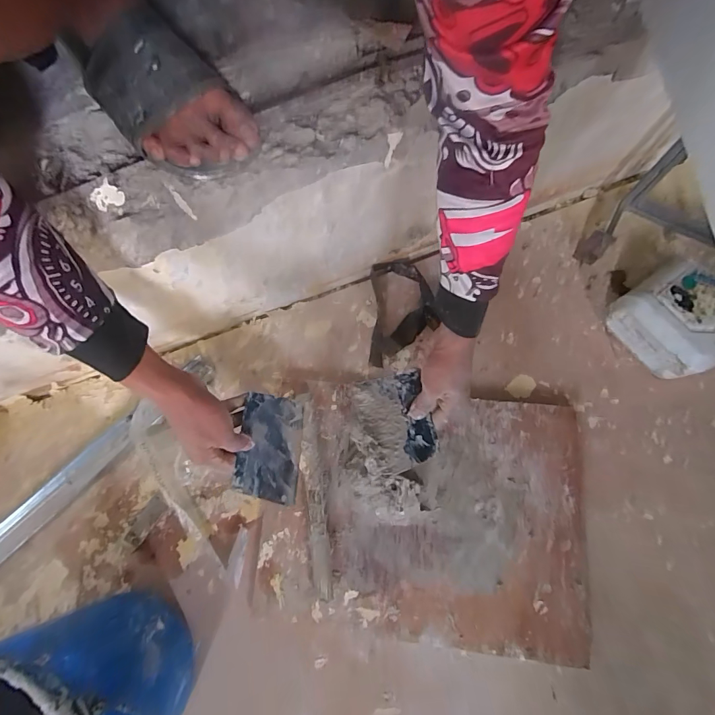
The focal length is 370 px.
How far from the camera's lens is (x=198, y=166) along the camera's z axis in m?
0.41

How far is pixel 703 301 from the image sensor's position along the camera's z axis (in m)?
0.56

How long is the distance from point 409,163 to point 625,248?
1.542ft

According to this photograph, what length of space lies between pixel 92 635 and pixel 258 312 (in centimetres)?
47.9

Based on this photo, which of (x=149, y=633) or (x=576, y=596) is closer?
(x=149, y=633)

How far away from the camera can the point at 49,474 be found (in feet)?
2.02

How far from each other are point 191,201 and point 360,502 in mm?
475

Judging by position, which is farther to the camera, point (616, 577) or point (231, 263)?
point (616, 577)

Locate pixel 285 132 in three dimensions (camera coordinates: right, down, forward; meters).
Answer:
(-0.084, -0.263, 0.437)

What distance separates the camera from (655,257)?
0.66 m

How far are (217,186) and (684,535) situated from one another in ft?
2.73

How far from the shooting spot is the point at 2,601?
22.80 inches

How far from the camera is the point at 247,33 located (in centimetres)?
45.8

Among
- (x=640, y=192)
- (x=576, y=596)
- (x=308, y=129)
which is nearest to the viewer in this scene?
(x=308, y=129)

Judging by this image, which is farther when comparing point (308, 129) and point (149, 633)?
point (149, 633)

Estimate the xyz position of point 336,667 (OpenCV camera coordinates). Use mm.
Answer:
(-32, 466, 562)

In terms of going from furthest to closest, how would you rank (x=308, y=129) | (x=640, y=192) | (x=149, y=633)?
(x=640, y=192) → (x=149, y=633) → (x=308, y=129)

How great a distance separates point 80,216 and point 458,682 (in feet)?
2.60

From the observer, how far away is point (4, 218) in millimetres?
267

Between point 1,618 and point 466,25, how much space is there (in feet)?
3.04

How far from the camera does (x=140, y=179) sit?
43.2 centimetres

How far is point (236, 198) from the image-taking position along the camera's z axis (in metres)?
0.44

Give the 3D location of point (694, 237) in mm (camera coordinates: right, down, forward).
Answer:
(599, -212, 665)
